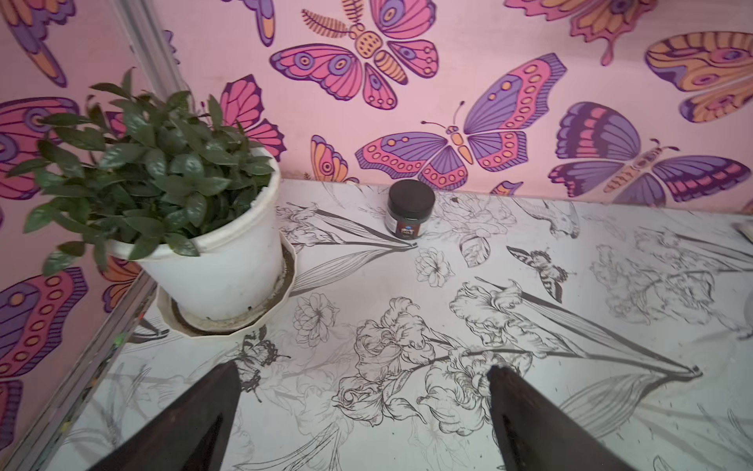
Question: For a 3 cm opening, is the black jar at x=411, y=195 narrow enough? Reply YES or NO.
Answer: NO

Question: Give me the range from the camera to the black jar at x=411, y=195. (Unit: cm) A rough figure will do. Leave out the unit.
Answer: 38

